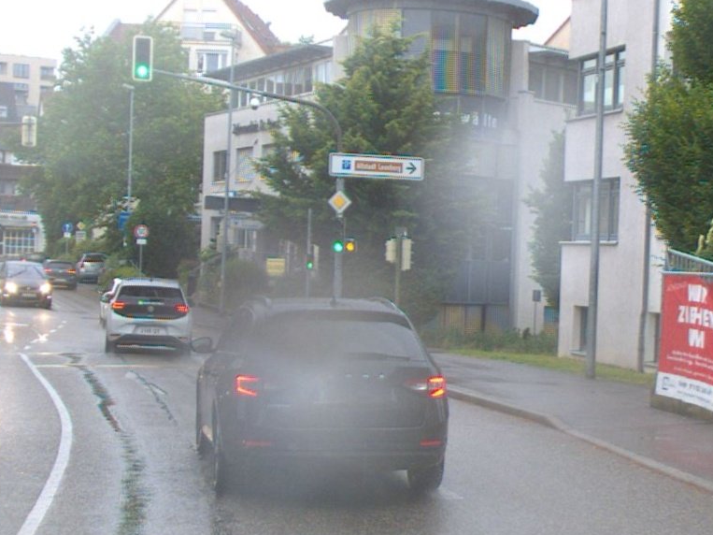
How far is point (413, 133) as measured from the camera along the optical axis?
54.8 m

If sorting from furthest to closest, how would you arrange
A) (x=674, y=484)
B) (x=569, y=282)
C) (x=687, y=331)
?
1. (x=569, y=282)
2. (x=687, y=331)
3. (x=674, y=484)

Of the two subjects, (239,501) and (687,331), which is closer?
(239,501)

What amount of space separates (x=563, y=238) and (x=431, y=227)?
42.0ft

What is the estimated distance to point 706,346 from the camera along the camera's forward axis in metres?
18.4

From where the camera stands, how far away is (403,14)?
6138cm

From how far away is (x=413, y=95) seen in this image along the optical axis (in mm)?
56159

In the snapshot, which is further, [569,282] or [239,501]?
[569,282]

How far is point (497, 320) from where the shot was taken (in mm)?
63647

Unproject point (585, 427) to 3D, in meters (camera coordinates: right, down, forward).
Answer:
(2.73, 1.83, 17.85)

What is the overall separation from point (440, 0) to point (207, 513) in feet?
171

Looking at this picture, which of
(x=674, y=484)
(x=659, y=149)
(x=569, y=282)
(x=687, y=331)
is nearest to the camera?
(x=674, y=484)

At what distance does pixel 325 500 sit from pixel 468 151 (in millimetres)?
46677

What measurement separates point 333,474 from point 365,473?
232 mm

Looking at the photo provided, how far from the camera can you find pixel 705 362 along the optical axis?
18.4m

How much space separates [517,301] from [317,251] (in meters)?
12.1

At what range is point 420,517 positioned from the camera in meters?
10.6

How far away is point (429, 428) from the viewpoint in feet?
35.0

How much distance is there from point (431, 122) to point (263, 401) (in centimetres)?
4670

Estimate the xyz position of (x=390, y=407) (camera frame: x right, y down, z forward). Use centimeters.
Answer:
(24, 93, 1059)

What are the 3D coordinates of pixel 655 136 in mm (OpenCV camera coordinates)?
(4897, -2068, 24455)

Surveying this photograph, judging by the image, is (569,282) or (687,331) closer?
(687,331)

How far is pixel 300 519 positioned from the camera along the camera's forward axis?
10.6 metres
